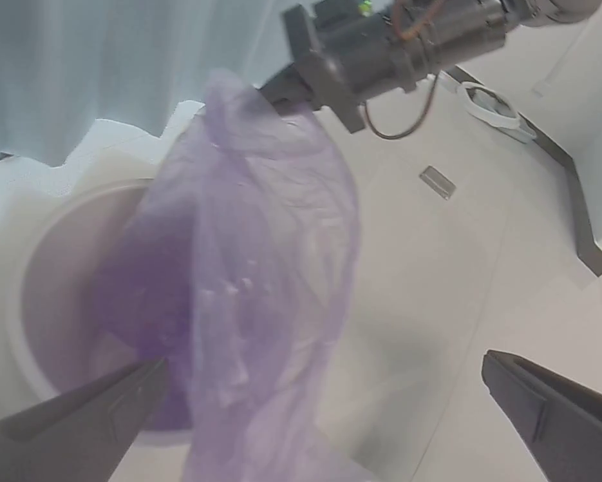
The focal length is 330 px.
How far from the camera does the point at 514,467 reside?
0.491 metres

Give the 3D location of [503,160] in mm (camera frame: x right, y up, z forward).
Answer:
(914, 342, 1318)

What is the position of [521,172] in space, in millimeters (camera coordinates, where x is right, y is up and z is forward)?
(1015, 294, 1331)

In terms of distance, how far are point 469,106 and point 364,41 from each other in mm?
1638

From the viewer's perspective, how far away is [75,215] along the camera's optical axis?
259 mm

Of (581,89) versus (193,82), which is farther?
(581,89)

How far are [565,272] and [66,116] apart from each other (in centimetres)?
143.4

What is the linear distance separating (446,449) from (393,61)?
22.54 inches

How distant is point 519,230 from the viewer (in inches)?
39.35

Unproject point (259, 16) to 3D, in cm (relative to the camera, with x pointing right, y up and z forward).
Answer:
(-8.7, 44.2, 57.2)

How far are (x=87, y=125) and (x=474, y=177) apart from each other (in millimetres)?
1161

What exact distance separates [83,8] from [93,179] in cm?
29.8

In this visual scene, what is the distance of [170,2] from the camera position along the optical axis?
415 millimetres

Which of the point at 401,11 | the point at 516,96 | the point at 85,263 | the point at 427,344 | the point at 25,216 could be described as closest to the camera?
the point at 401,11

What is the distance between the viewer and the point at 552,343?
2.388 ft

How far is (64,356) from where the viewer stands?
0.262 meters

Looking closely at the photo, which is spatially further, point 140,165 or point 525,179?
point 525,179

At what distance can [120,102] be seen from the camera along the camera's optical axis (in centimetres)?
55.0

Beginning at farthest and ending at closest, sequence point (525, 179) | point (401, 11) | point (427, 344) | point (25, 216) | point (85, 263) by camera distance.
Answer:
point (525, 179)
point (427, 344)
point (25, 216)
point (85, 263)
point (401, 11)

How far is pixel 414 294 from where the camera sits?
0.662 meters

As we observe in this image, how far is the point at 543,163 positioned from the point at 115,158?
6.610 feet

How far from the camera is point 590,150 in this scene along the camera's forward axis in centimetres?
160.6

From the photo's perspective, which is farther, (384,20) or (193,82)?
(193,82)
